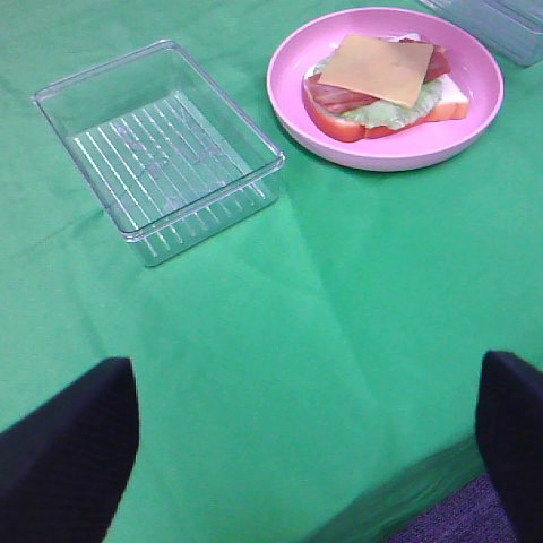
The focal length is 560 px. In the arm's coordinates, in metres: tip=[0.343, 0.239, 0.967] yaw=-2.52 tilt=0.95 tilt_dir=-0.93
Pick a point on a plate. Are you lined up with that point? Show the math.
Plate: at (427, 144)
Where the gripper would land if lowered straight down: (306, 536)
Gap right in the picture ≈ 0.106 m
Gap up in the picture ≈ 0.306 m
Picture right, in the arm's axes = (cos(yaw), sin(yaw)) = (cos(-2.52), sin(-2.52)) = (-0.813, -0.582)
Picture up, in the arm's axes = (-sin(yaw), cos(yaw)) = (0.582, -0.813)
Move = gap right × picture right + gap up × picture up = 0.106 × (-0.813, -0.582) + 0.306 × (0.582, -0.813) = (0.092, -0.310) m
New position = tip + move = (0.343, 0.239) + (0.092, -0.310) = (0.435, -0.071) m
Length of the move = √(0.092² + (-0.310)²) = 0.323 m
Lined up (within 0.02 m)? 0.323 ≥ 0.02, so no
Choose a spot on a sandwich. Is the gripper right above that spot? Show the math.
Sandwich: at (379, 87)
Where the gripper would land if lowered straight down: (306, 536)
Gap right in the picture ≈ 0.065 m
Gap up in the picture ≈ 0.350 m
Picture right, in the arm's axes = (cos(yaw), sin(yaw)) = (cos(-2.52), sin(-2.52)) = (-0.813, -0.582)
Picture up, in the arm's axes = (-sin(yaw), cos(yaw)) = (0.582, -0.813)
Move = gap right × picture right + gap up × picture up = 0.065 × (-0.813, -0.582) + 0.350 × (0.582, -0.813) = (0.151, -0.322) m
New position = tip + move = (0.343, 0.239) + (0.151, -0.322) = (0.494, -0.083) m
Length of the move = √(0.151² + (-0.322)²) = 0.356 m
Lined up (within 0.02 m)? 0.356 ≥ 0.02, so no
